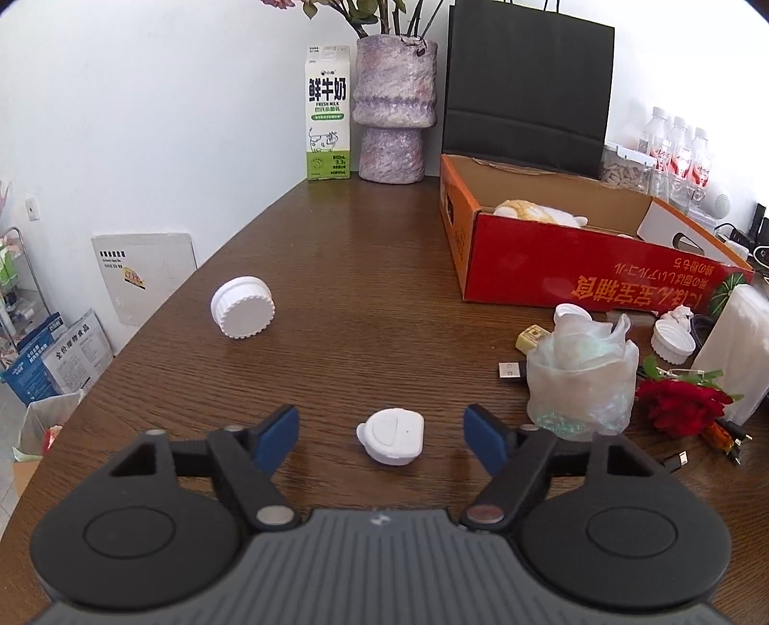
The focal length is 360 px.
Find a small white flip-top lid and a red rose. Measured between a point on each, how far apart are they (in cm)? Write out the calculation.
Small white flip-top lid: at (390, 435), depth ≈ 15.4 cm
Red rose: at (683, 404), depth ≈ 13.6 cm
Gap across the image ≈ 15.5 cm
Depth gap = 15.4 - 13.6 = 1.8 cm
Total distance = √(gap across the image² + depth gap²) = √(15.5² + 1.8²) = 15.6 cm
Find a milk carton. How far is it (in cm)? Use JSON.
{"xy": [328, 113], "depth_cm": 49.4}
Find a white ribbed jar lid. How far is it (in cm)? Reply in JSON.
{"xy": [243, 308], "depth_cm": 20.6}
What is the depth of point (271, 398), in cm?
18.5
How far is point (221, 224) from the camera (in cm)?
74.4
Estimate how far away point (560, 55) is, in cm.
37.0
